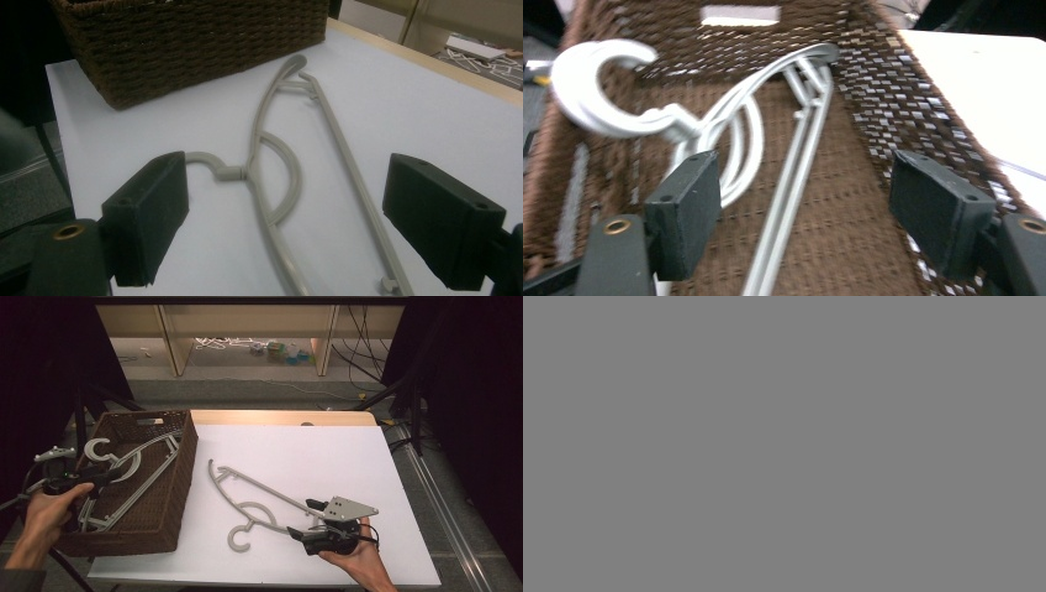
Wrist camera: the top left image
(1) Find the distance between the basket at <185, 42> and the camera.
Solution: About 33.9 centimetres.
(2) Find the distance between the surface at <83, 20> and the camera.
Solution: About 26.7 centimetres.
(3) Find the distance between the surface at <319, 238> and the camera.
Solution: About 21.6 centimetres.
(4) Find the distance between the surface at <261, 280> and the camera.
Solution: About 19.3 centimetres.
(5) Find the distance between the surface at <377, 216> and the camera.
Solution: About 22.8 centimetres.
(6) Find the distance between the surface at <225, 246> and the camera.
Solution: About 21.1 centimetres.
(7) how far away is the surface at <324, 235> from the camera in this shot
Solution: About 21.9 centimetres.
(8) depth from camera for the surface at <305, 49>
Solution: About 46.7 centimetres.
